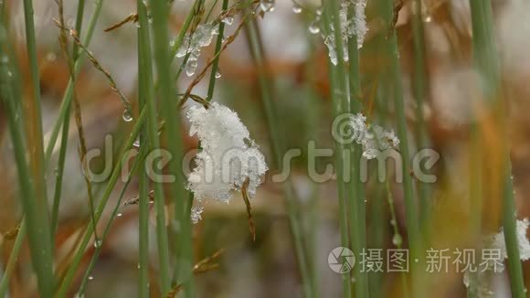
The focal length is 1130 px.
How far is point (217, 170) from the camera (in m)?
0.25
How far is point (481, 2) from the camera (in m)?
0.23
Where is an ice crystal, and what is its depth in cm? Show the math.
Location: (223, 154)
Edge pixels: (211, 104), (231, 196)
Apparent size = √((231 − 211)² + (196 − 104)²) = 94 px
True size ≈ 2.1 cm
Distance from the camera = focal length × true size / apparent size = 1130 × 2.1 / 94 = 25.2 cm
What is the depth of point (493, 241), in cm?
28.7
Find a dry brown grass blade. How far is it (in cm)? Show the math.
Location: (97, 65)
Edge pixels: (55, 19), (132, 113)
Apparent size = √((132 − 55)² + (113 − 19)²) = 122 px
True size ≈ 2.5 cm
Distance from the camera = focal length × true size / apparent size = 1130 × 2.5 / 122 = 23.2 cm
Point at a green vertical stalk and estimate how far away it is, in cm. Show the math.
Location: (111, 220)
Edge pixels: (79, 295), (144, 147)
Apparent size = √((144 − 79)² + (295 − 147)²) = 162 px
True size ≈ 3.4 cm
Distance from the camera = focal length × true size / apparent size = 1130 × 3.4 / 162 = 23.7 cm
